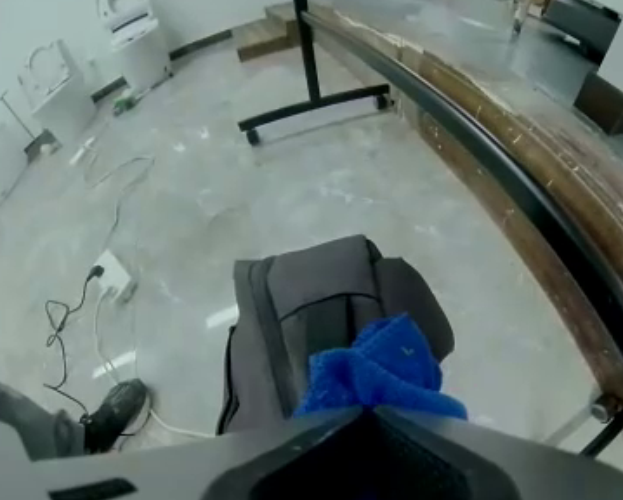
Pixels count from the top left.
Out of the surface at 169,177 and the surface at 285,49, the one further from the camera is the surface at 285,49.
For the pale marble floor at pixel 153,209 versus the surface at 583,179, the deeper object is the pale marble floor at pixel 153,209.
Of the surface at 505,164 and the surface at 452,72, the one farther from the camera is the surface at 452,72.
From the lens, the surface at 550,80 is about 48 centimetres away.
